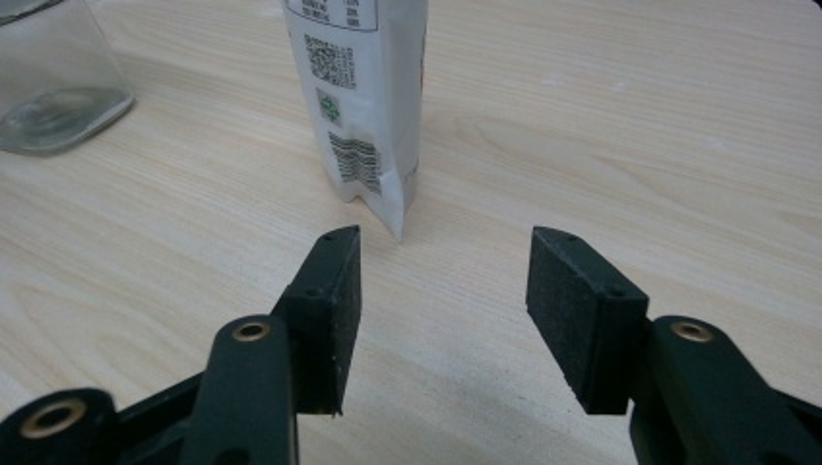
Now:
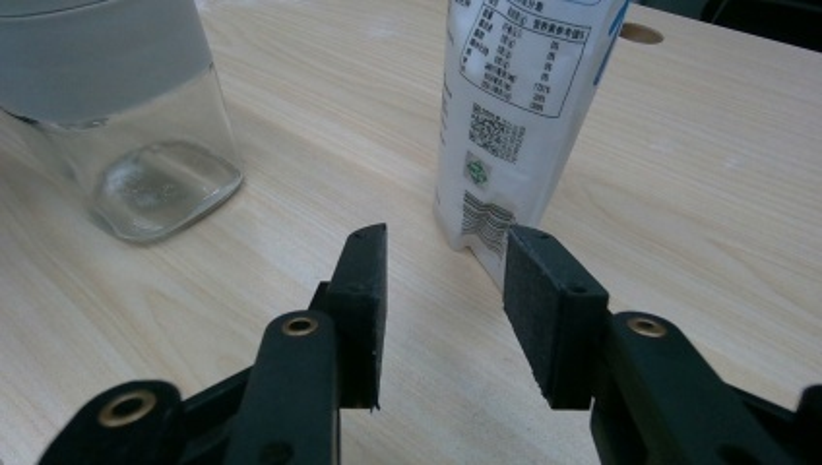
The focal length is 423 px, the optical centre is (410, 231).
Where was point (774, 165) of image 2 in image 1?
[657, 83]
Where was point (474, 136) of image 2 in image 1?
[315, 70]
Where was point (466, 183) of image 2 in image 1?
[326, 123]
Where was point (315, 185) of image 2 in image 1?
[202, 162]
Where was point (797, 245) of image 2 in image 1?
[677, 149]
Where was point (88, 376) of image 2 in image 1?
out of view
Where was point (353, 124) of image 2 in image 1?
[243, 101]
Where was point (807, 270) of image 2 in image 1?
[685, 170]
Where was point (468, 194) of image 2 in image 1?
[331, 135]
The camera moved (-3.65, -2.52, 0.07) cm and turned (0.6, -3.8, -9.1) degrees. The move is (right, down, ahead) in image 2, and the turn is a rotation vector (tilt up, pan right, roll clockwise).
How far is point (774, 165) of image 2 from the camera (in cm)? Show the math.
In image 1: (657, 83)
Lens distortion: small
Without the rotation = (657, 83) rotated by (-0.6, 3.8, 9.1) degrees = (716, 126)
Disparity in x = 716 - 774 = -58 px
Pixels from centre = 716 - 410 = 306 px
Depth = (focal length * move right - pixels from centre * move ahead) / disparity = (423 * (-3.65) - 306 * 0.07) / (-58) = (-1543.95 - 21.42) / (-58) = -1565.37 / (-58) = 27.0 cm
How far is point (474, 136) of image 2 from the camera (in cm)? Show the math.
In image 1: (315, 70)
Lens distortion: small
Without the rotation = (315, 70) rotated by (-0.6, 3.8, 9.1) degrees = (370, 66)
Disparity in x = 370 - 474 = -104 px
Pixels from centre = 370 - 410 = -40 px
Depth = (focal length * move right - pixels from centre * move ahead) / disparity = (423 * (-3.65) - (-40) * 0.07) / (-104) = (-1543.95 - (-2.8)) / (-104) = -1541.15 / (-104) = 14.8 cm
